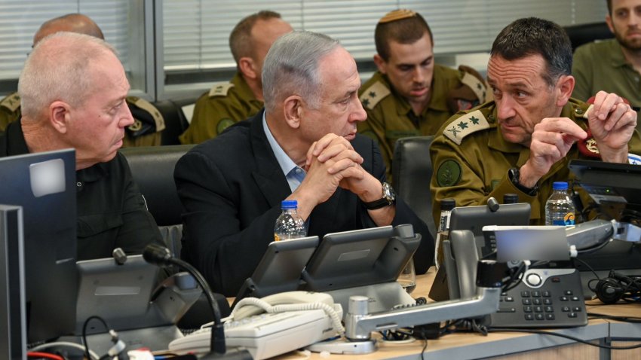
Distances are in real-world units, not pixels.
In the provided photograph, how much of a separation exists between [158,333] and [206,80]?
602 centimetres

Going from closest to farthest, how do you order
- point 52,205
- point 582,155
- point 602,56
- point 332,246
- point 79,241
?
point 52,205, point 332,246, point 79,241, point 582,155, point 602,56

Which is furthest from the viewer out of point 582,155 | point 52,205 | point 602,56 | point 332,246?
point 602,56

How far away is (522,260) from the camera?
3611 mm

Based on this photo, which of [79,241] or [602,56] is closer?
[79,241]

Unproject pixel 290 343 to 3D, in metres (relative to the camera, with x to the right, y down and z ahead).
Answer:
(-0.06, 0.33, 3.48)

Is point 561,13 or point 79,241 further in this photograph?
point 561,13

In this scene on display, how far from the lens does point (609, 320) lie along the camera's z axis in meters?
3.97

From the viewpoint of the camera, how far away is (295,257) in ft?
12.2

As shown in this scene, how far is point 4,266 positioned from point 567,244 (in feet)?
4.06

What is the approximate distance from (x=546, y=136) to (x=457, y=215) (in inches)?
39.6

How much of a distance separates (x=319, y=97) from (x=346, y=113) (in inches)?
3.8

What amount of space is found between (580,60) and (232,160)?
416 cm

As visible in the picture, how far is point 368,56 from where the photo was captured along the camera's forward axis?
9985 millimetres

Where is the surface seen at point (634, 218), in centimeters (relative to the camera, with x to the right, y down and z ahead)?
(69, 8, 383)

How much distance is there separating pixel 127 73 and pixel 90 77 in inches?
190

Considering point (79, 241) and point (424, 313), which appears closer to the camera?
point (424, 313)

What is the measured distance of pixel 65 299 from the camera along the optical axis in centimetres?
325

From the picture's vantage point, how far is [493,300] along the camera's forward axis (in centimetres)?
362

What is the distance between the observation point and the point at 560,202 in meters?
5.07

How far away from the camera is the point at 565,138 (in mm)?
4993

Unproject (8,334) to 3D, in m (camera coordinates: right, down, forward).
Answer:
(-0.54, 0.27, 3.06)

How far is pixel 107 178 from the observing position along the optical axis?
4.65 meters
